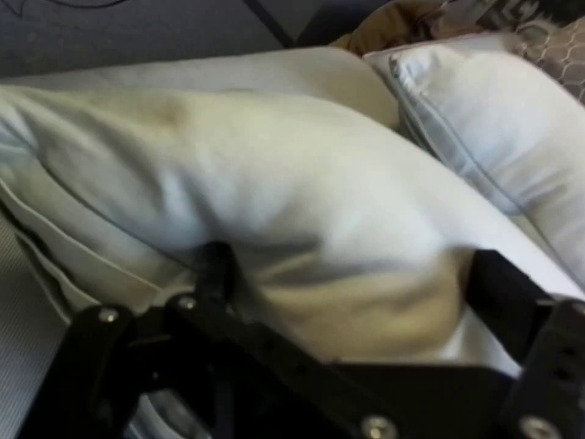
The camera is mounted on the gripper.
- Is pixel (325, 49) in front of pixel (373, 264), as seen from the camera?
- no
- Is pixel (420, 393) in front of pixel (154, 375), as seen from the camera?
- yes
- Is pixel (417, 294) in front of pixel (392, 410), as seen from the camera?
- no
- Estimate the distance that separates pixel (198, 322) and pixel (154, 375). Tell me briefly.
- Approximately 2 cm.
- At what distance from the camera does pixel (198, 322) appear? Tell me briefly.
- 10 cm from the camera.
